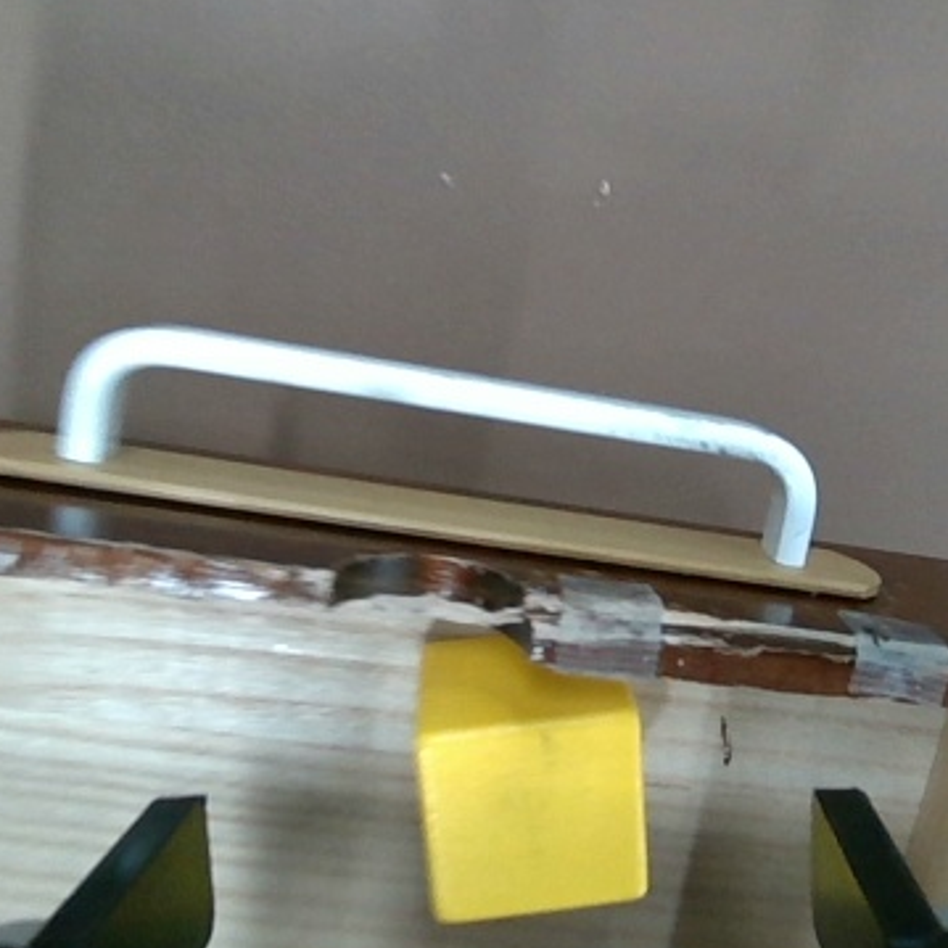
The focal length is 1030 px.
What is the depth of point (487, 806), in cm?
22.3
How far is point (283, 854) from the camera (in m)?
0.275
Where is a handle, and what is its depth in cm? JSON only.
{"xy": [88, 426], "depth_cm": 21.2}
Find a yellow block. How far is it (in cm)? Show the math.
Position in the image: (529, 751)
Edge pixels: (422, 783), (640, 763)
Apparent size = √((640 - 422)² + (783 - 763)²) = 219 px
Real size ≈ 4.8 cm
Distance from the camera = focal length · real size / apparent size = 1030 · 4.8 / 219 = 22.6 cm
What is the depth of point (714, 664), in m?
0.203
